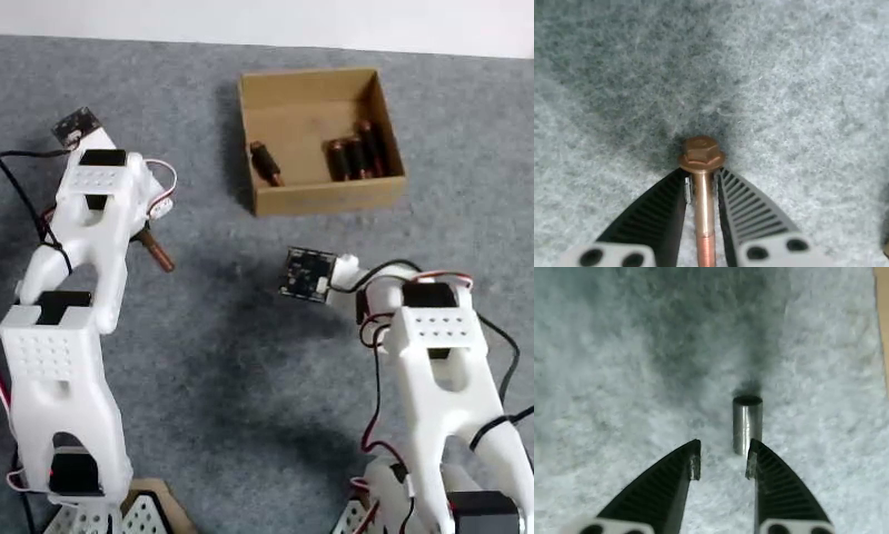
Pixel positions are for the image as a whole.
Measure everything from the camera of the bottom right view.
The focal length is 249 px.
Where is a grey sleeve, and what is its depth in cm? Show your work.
Location: (747, 424)
Edges: (733, 425), (762, 425)
Apparent size = 762 − 733 = 29 px
Actual size ≈ 1.7 cm
Depth = focal length × actual size / apparent size = 249 × 1.7 / 29 = 14.6 cm
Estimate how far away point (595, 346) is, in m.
0.120
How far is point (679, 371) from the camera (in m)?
0.136
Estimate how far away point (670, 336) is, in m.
0.129
